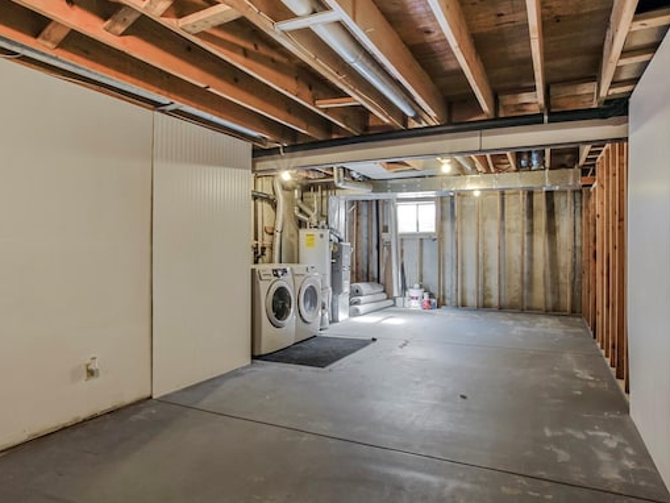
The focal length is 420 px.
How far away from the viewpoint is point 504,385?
12.3ft

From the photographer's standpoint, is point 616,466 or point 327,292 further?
point 327,292

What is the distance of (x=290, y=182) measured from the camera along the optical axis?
707 cm

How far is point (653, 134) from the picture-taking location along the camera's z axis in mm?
2414

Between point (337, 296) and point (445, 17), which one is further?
point (337, 296)

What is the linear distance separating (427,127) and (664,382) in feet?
8.60

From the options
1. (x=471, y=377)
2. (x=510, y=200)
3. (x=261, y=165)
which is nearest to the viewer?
(x=471, y=377)

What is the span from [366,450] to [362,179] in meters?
5.44

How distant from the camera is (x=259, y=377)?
13.1 feet

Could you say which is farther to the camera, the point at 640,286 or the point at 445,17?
the point at 640,286

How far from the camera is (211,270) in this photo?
3.96 m

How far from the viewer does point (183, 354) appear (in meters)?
3.70

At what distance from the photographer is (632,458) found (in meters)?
2.43

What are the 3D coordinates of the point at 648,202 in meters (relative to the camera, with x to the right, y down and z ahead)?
(1.86, -0.29, 2.51)

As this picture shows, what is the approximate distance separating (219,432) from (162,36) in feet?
8.56

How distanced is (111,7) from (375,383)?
339cm

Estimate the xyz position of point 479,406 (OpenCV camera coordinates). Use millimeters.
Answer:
(1118, 1196, 3261)

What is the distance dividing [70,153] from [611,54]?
3446 mm

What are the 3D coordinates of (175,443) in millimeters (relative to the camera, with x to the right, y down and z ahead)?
(-1011, 1214, 2644)

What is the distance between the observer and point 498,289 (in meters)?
8.16

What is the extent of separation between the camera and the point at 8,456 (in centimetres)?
245

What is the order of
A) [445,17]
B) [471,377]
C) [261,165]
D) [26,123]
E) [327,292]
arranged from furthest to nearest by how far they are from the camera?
[327,292]
[261,165]
[471,377]
[26,123]
[445,17]

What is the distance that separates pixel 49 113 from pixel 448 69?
2.83 meters
